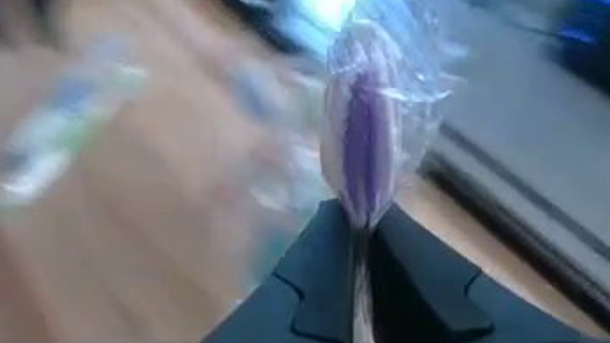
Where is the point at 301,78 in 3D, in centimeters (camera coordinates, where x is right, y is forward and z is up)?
(-0.4, 59.4, 9.9)

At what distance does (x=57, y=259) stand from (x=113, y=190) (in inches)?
2.76

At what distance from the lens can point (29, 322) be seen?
0.336 meters

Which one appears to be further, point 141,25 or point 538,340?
point 141,25

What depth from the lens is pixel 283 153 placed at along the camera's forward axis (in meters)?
0.500

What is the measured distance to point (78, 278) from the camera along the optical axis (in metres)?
0.364

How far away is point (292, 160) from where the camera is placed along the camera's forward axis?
1.621ft

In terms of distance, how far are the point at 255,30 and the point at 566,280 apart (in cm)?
40.8

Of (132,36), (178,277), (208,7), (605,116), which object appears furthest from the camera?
(605,116)

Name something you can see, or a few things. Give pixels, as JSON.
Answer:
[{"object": "wrapped purple toothbrush", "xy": [355, 132]}]

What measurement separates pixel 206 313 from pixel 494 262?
0.763ft

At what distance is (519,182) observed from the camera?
1924mm

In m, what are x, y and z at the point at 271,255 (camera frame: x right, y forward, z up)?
(-0.024, 0.415, -0.059)

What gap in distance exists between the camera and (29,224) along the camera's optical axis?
15.13 inches

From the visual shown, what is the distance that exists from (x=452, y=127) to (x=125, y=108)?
174.0 cm

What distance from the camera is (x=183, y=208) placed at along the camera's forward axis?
427 millimetres

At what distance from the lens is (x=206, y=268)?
392mm

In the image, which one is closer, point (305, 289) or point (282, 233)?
point (305, 289)
